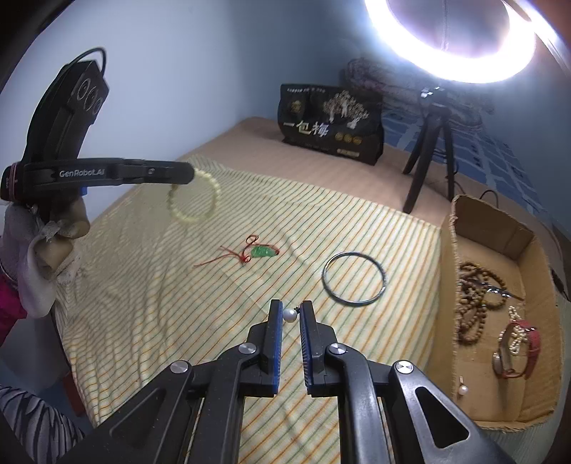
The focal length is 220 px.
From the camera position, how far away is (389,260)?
238mm

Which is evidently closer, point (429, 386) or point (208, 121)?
point (429, 386)

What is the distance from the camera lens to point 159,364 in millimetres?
175

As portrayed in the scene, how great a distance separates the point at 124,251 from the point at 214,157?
0.975 feet

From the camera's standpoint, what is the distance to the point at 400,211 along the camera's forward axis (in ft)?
0.99

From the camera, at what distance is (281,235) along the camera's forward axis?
0.28 metres

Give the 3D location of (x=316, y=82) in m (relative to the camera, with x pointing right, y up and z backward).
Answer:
(0.127, 0.732, -0.766)

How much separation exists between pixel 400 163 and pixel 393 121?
406 millimetres

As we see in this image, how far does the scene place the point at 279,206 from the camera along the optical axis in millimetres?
319

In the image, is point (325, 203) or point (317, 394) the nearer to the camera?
point (317, 394)

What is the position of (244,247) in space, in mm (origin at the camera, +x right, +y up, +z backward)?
(-54, 1, -271)

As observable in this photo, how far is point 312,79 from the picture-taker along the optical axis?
74.0 centimetres

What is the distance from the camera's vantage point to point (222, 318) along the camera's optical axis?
8.17 inches

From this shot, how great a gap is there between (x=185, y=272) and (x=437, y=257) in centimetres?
31.5

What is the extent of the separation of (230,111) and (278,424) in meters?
0.73

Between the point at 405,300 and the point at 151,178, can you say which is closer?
the point at 151,178

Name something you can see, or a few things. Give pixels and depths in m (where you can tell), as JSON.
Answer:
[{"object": "green pendant", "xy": [263, 251], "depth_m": 0.263}, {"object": "cardboard box", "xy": [506, 235]}, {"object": "striped cloth", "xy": [150, 285], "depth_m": 0.242}, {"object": "small pearl", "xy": [289, 314], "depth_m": 0.123}, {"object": "metal bangle", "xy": [354, 278]}, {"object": "pale bead bracelet", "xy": [192, 198]}]

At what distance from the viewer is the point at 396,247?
0.815ft
